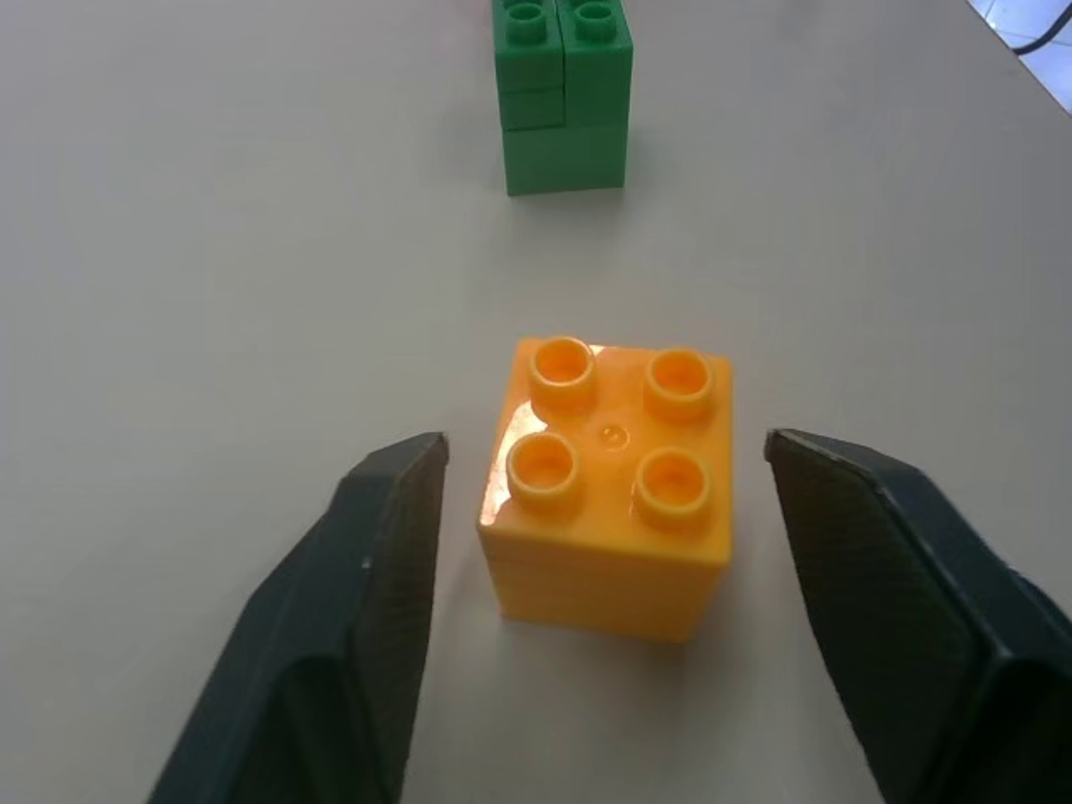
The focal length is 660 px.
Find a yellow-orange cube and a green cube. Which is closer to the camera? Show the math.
Yellow-orange cube: pixel (613, 486), depth ≈ 8.7 cm
Green cube: pixel (553, 96), depth ≈ 15.0 cm
Comparison: 8.7 < 15.0
Closer to the camera: yellow-orange cube
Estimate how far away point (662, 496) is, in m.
0.086
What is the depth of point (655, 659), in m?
0.101
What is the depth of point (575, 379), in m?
0.091
